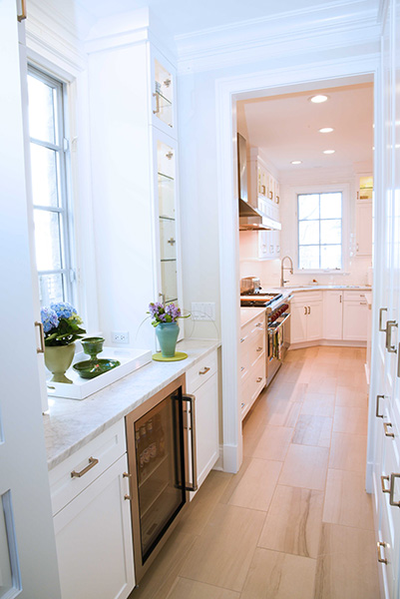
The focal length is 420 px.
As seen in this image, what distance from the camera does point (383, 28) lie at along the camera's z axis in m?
2.08

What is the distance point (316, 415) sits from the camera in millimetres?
3814

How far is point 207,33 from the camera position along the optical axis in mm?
2494

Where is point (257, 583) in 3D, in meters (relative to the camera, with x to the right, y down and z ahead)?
(0.26, 1.28, 1.89)

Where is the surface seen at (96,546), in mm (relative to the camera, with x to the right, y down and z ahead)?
(-359, 856, 1459)

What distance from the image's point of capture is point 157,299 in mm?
2469

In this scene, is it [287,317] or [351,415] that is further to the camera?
[287,317]

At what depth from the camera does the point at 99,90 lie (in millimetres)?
2453

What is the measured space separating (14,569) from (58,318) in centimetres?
105

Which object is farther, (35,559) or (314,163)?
(314,163)

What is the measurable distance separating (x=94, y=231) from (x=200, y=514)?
177 cm

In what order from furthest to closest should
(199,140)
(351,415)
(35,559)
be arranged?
(351,415)
(199,140)
(35,559)

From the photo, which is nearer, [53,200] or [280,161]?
[53,200]

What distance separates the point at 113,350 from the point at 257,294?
11.4ft

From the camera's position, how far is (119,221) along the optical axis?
249 centimetres

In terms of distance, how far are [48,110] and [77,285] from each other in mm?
973

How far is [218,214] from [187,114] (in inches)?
26.6

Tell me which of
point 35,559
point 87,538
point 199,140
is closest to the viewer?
point 35,559

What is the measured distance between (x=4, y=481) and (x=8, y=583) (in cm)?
23

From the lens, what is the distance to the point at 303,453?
3115 mm

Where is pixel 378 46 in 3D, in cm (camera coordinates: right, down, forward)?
(96, -136, 227)

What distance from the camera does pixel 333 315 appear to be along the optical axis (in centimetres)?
645

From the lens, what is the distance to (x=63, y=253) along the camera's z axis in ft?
7.98
